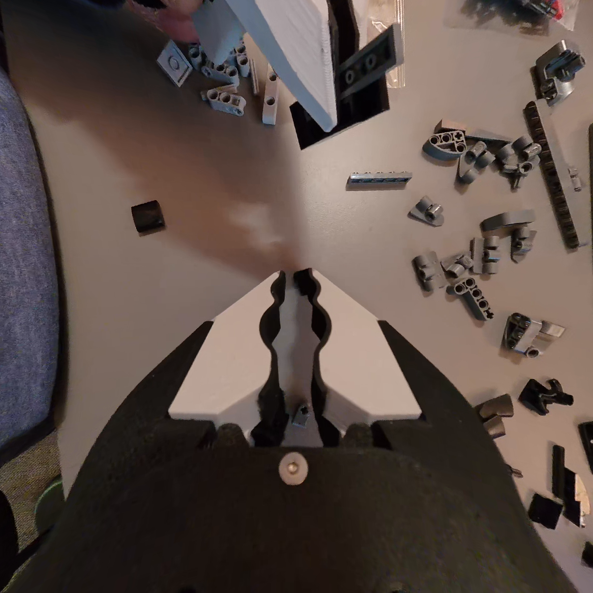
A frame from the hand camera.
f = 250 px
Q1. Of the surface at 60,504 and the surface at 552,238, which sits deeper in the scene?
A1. the surface at 60,504

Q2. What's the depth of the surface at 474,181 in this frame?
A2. 0.169 m

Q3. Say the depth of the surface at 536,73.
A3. 0.174 m

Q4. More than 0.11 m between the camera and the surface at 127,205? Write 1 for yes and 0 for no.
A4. 1

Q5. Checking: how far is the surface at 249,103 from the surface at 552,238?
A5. 0.224 m

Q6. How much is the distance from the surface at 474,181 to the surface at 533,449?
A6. 0.181 m

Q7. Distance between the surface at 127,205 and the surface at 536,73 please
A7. 0.292 m

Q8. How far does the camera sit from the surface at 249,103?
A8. 0.165 m

